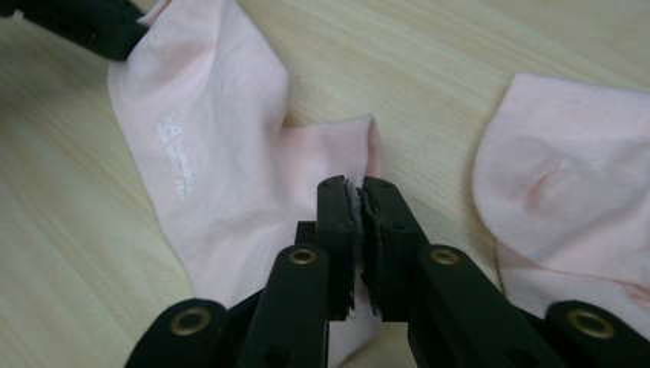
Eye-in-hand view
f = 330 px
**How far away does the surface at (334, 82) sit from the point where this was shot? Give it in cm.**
about 14.4 cm

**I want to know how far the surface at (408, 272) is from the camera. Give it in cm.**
about 7.2 cm

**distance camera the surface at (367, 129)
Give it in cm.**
about 9.8 cm

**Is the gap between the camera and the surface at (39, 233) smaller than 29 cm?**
yes

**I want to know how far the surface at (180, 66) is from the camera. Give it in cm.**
about 15.2 cm

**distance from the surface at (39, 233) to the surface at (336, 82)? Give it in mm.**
about 144 mm

